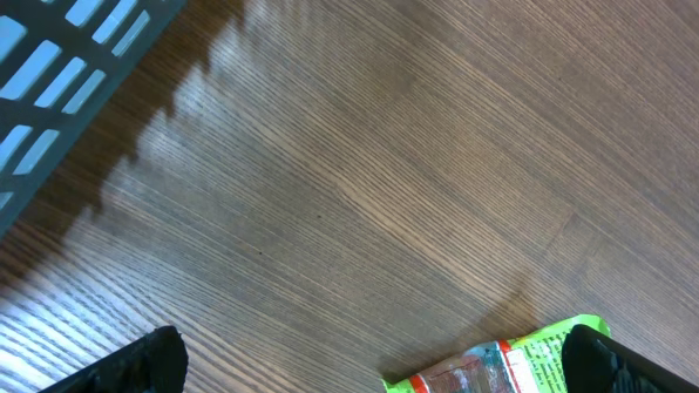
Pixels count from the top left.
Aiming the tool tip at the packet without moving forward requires 9 centimetres right and 16 centimetres down.
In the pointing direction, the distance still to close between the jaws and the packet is 12 centimetres.
